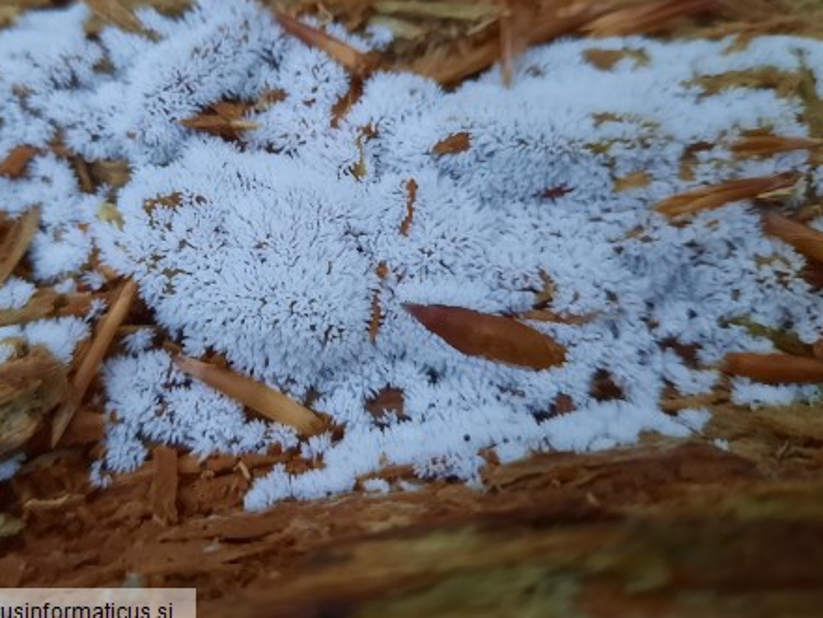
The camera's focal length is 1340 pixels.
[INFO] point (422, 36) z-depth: 13.1 cm
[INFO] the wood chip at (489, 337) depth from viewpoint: 11.9 cm
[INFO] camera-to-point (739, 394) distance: 11.5 cm
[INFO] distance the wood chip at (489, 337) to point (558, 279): 0.8 cm
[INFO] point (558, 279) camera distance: 12.0 cm
